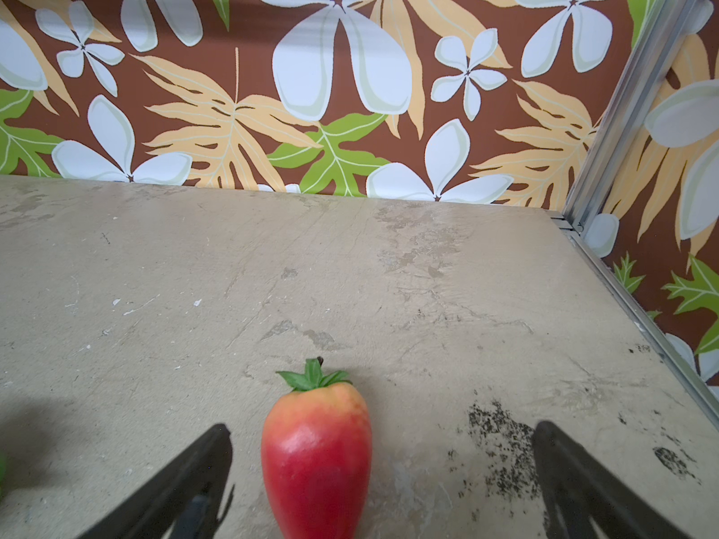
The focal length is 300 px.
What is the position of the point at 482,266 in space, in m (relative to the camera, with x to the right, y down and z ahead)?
(0.141, -0.004, 0.336)

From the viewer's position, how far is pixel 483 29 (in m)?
0.359

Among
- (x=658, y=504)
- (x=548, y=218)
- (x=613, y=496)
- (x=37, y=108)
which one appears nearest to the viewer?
(x=613, y=496)

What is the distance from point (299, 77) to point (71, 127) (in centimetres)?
36.2

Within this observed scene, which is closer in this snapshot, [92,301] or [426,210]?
[92,301]

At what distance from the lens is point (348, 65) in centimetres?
39.7

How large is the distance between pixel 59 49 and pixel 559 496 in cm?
65.4

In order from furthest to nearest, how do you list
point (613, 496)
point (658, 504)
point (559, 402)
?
1. point (559, 402)
2. point (658, 504)
3. point (613, 496)

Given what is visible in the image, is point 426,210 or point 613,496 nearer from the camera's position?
point 613,496

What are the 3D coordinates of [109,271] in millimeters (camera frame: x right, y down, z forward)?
(-250, 1, 323)

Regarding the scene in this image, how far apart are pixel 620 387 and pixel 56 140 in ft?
2.533

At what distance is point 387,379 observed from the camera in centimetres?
22.9

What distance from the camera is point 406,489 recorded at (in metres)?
0.176

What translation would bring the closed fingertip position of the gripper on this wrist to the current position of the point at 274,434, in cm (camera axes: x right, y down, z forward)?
(-5.1, 2.9, 6.6)

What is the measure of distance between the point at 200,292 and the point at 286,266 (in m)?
0.083

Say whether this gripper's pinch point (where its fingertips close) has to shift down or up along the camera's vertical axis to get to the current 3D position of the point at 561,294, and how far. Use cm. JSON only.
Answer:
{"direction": "up", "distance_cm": 2.6}

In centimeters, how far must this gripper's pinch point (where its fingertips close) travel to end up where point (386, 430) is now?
11.8

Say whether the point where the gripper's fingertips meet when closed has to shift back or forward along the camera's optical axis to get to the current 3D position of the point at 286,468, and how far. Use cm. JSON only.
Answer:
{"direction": "forward", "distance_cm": 5.7}

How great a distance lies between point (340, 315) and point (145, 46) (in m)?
0.426

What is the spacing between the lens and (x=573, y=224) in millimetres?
450

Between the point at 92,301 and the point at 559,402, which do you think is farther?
the point at 92,301

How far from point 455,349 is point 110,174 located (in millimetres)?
596

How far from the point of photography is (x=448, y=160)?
452 millimetres

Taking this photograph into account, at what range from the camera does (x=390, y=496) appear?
0.174 m

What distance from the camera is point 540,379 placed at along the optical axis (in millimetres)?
228

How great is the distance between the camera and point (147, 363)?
241mm

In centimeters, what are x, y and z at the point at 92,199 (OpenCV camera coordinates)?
(-36.2, -8.9, 43.7)
